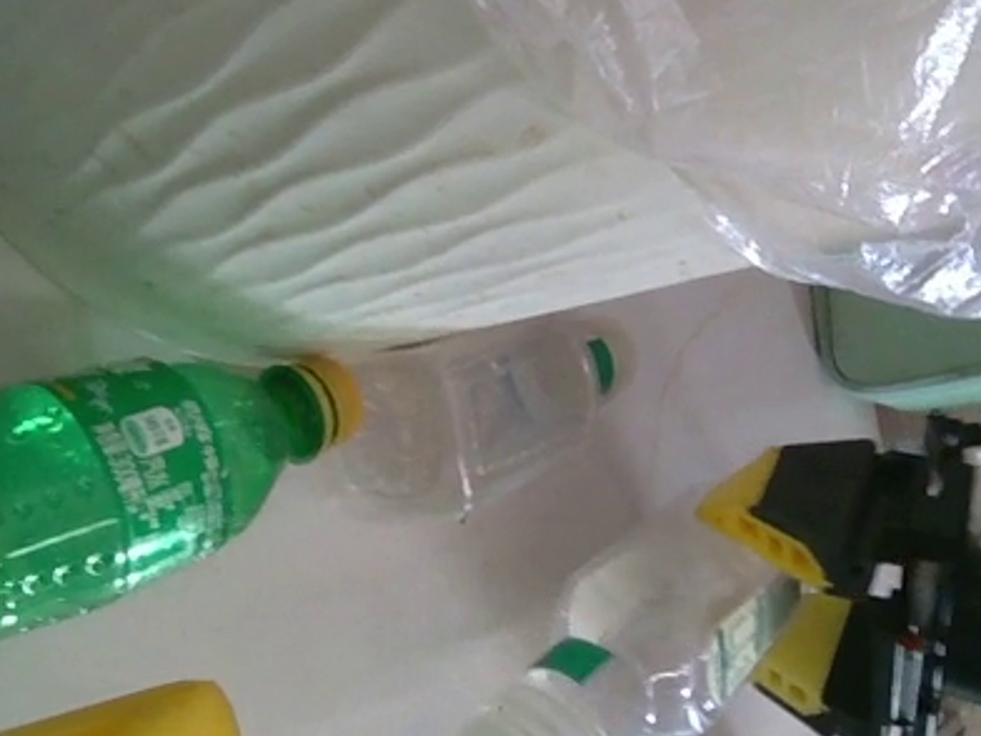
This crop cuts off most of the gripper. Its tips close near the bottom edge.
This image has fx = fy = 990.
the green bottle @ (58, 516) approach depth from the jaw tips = 115 millimeters
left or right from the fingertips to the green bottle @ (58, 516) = left
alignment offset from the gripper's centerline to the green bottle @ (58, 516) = 133 millimeters left; 55 millimeters down
